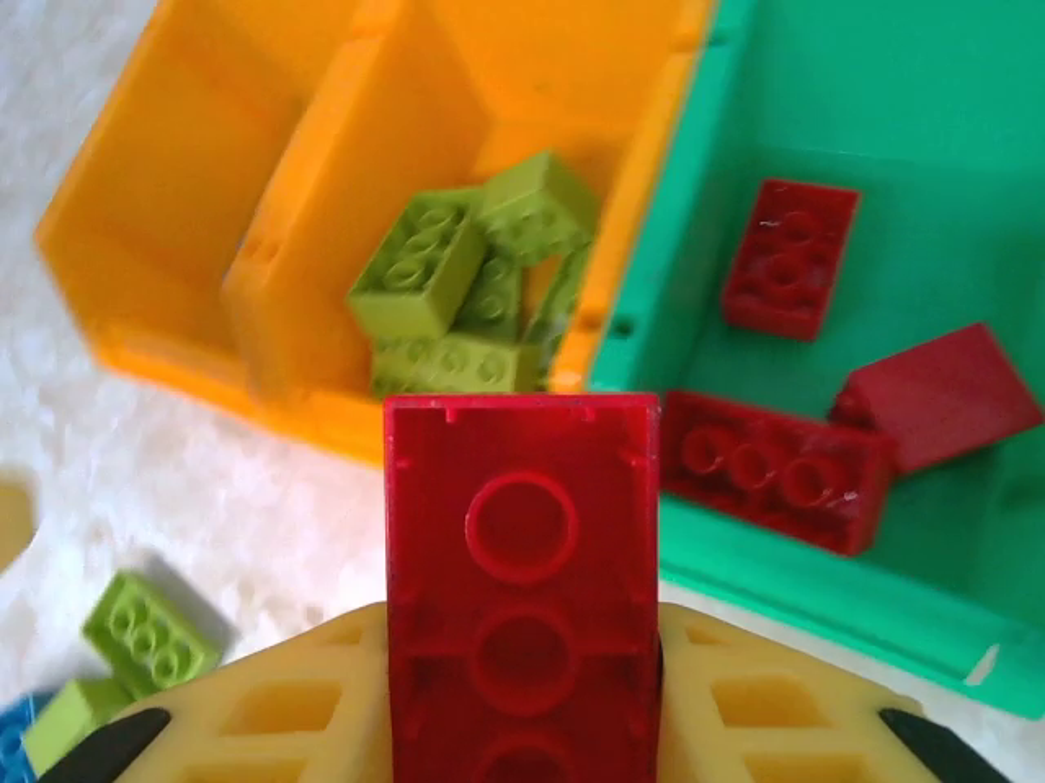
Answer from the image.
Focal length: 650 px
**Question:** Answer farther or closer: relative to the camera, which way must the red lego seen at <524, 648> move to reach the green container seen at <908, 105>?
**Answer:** Farther

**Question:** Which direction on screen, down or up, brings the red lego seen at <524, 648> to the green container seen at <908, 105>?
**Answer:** Up

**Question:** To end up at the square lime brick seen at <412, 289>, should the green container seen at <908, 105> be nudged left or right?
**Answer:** Left

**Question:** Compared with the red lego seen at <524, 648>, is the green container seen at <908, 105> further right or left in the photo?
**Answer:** Right

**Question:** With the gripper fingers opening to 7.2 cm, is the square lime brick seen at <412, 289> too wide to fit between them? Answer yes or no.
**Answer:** No

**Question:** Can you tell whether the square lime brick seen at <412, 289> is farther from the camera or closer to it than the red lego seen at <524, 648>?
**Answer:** Farther

